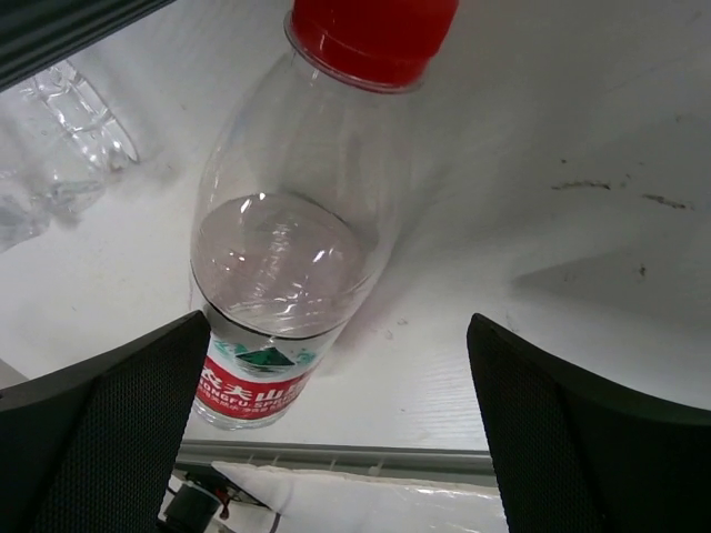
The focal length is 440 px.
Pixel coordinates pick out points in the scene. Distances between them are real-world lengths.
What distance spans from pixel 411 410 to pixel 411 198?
5.84 inches

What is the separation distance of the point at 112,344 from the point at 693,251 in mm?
436

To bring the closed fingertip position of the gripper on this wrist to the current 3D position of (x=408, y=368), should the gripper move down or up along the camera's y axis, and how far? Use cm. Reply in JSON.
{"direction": "down", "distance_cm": 3.3}

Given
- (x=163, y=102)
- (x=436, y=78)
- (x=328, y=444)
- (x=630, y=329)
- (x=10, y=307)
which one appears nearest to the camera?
(x=436, y=78)

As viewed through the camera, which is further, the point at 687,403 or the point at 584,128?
the point at 687,403

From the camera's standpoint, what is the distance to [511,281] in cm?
16.3

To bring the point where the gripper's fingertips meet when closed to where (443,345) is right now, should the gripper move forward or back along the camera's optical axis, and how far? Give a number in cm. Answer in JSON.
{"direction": "forward", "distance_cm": 5.5}

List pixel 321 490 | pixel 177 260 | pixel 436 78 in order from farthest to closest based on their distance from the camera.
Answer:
pixel 321 490 → pixel 177 260 → pixel 436 78

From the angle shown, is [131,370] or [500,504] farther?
[500,504]

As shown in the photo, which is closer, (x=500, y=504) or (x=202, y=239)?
(x=202, y=239)

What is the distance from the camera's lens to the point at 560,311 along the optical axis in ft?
0.532

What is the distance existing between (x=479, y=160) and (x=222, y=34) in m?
0.095

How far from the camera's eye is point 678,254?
0.426 feet

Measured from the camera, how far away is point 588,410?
0.073m

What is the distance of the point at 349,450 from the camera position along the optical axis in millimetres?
342

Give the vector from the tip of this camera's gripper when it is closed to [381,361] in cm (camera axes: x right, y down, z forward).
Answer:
(2.0, 3.1, 8.6)

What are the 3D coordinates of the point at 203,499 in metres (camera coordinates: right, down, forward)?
(-0.212, 0.315, 0.602)

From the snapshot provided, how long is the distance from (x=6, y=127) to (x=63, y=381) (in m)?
0.221

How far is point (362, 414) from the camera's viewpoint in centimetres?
28.8

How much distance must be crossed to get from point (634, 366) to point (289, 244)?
139 mm

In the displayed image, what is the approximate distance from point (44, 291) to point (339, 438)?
292mm

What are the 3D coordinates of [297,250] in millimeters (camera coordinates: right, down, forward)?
(-18, -7, 132)

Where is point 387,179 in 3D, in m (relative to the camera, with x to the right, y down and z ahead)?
(0.011, -0.032, 0.150)

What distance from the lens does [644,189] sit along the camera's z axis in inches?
4.77

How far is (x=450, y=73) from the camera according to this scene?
0.401 ft

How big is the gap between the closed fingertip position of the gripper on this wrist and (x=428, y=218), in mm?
50

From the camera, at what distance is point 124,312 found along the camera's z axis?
0.339 m
